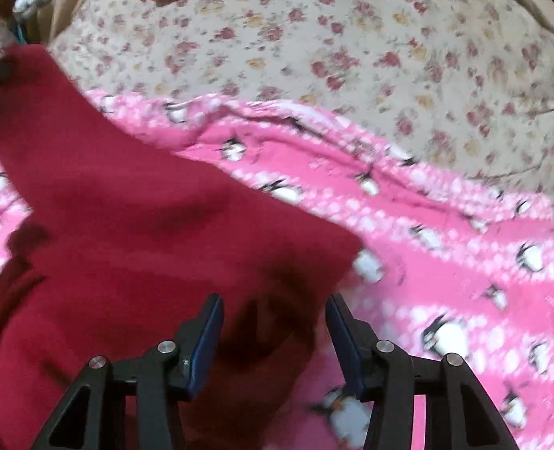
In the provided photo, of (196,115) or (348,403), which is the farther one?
(196,115)

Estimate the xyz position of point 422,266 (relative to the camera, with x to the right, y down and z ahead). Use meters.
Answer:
(0.154, 0.042, 0.223)

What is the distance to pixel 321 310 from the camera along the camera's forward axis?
168 millimetres

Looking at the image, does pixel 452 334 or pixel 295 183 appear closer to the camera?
pixel 452 334

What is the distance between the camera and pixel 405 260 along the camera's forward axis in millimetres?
227

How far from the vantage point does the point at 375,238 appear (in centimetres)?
24.6

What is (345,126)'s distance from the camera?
0.282m

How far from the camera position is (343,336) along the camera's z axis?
0.084 meters

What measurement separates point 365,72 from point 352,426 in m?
0.401

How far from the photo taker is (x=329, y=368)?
0.465 feet

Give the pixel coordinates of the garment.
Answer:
[142, 242]

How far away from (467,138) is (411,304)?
11.27 inches

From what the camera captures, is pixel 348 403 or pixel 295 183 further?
pixel 295 183

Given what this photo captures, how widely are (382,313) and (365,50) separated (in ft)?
1.147

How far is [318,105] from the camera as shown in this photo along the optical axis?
312 millimetres

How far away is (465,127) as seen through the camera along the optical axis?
10.85 inches

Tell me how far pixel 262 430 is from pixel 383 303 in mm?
138

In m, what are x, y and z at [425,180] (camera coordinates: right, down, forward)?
(0.194, -0.060, 0.275)
